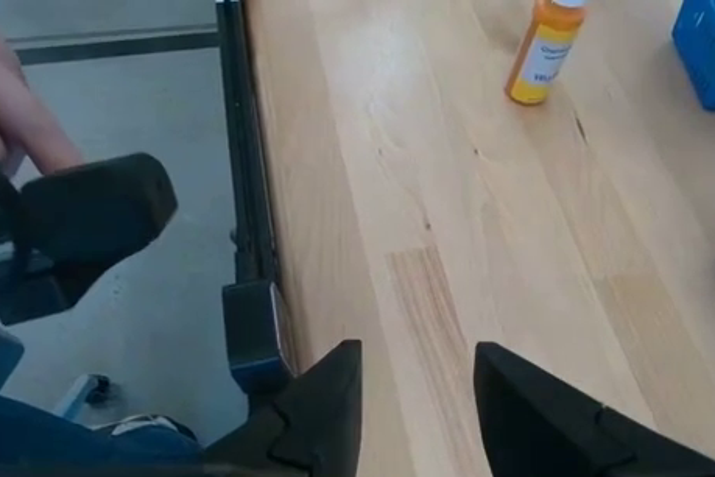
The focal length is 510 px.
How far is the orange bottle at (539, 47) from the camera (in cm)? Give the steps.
Physical size ≈ 3.0 cm
Endpoints: (523, 41), (564, 56)
Size in pixels = √((564 − 523)² + (56 − 41)²) = 44 px
Distance = focal length × physical size / size in pixels = 510 × 3.0 / 44 = 34.8 cm
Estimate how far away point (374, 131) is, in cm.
37.2
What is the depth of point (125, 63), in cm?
151.7
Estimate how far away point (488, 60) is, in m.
0.414
